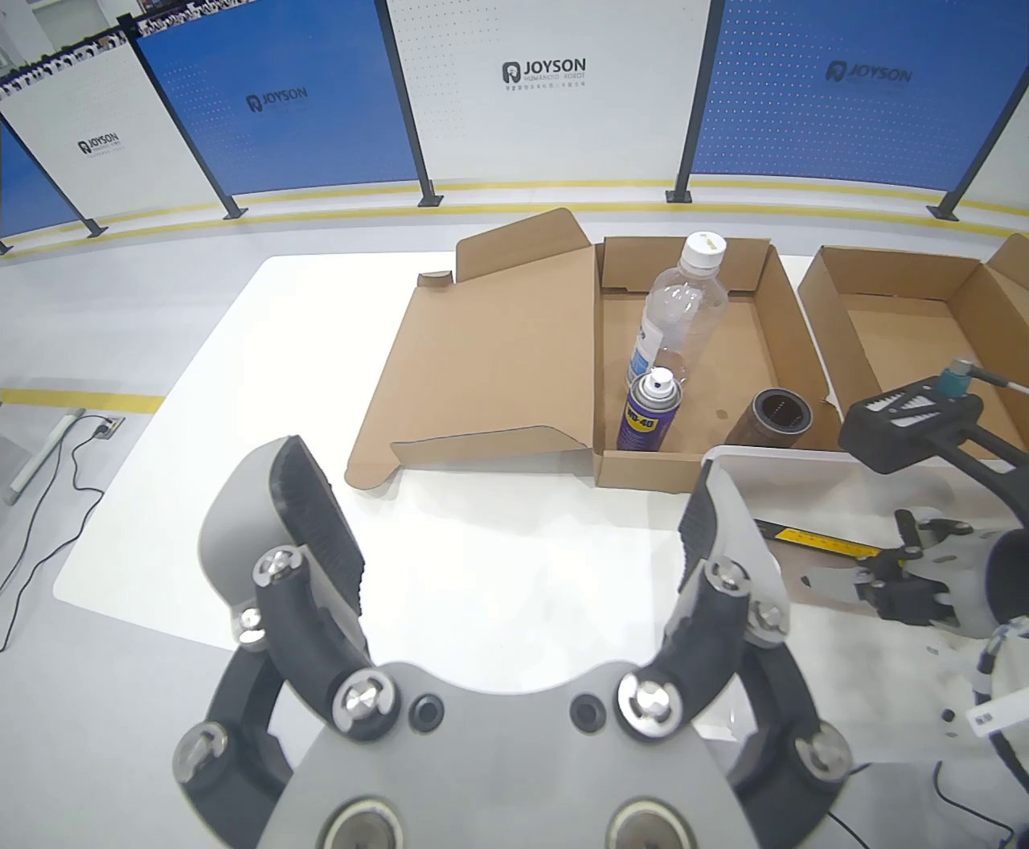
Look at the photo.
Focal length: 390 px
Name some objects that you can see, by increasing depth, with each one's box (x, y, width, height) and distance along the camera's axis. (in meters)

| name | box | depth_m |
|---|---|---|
| clear plastic bottle | [627, 232, 101, 153] | 0.312 |
| blue spray can | [617, 367, 66, 84] | 0.316 |
| yellow black utility knife | [755, 519, 127, 40] | 0.340 |
| dark brown cylindrical container | [724, 388, 89, 60] | 0.348 |
| open cardboard box | [346, 209, 492, 283] | 0.434 |

